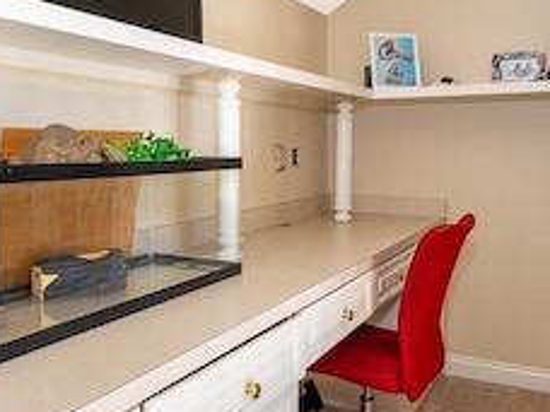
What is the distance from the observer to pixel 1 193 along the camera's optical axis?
1.05 m

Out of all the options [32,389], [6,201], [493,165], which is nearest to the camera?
[32,389]

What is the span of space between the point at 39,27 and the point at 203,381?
0.76m

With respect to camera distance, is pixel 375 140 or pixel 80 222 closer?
pixel 80 222

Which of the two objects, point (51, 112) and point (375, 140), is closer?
point (51, 112)

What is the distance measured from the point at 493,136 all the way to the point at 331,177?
82 cm

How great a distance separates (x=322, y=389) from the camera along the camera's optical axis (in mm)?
2784

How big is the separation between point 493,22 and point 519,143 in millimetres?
575

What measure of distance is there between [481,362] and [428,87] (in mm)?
1348

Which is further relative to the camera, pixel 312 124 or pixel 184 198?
pixel 312 124

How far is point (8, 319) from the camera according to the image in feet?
3.62

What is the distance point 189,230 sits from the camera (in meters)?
1.84

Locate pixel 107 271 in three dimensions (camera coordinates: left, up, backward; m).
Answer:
(0.37, -0.14, -1.35)

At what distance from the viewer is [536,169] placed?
269 cm

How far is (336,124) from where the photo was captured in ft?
9.45

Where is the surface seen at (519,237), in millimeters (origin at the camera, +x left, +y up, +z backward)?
(-1138, -127, -2767)

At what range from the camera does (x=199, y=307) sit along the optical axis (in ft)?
4.30

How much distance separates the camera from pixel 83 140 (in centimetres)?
120

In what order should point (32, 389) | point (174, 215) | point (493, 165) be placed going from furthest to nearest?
point (493, 165) > point (174, 215) > point (32, 389)

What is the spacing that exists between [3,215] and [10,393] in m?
0.37

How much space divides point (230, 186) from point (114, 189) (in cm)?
50

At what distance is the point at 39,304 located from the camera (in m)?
1.18

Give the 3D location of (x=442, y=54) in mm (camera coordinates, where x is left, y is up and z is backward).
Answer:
(-813, 749, -2791)
